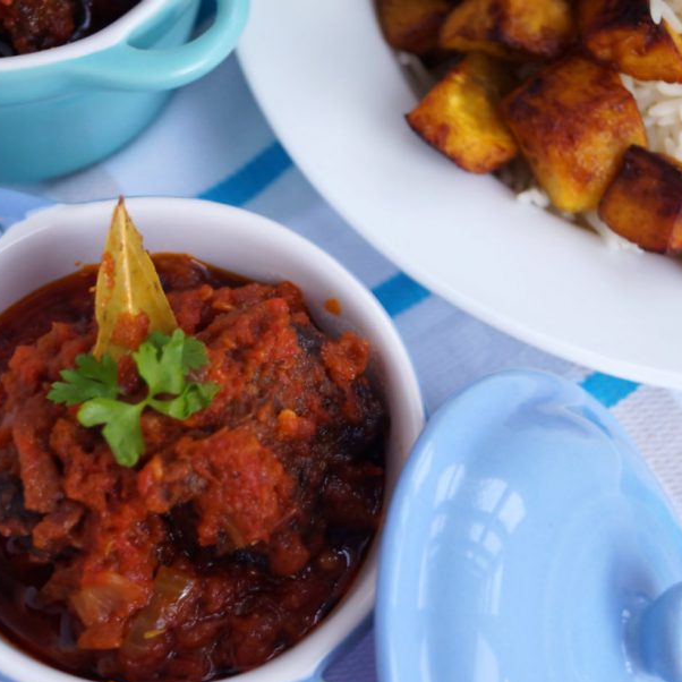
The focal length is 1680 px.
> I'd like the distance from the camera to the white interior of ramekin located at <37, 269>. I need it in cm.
34.2 centimeters.
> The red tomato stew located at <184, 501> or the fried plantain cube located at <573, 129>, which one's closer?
The red tomato stew.
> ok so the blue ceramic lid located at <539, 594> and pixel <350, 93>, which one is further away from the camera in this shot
Pixel <350, 93>.
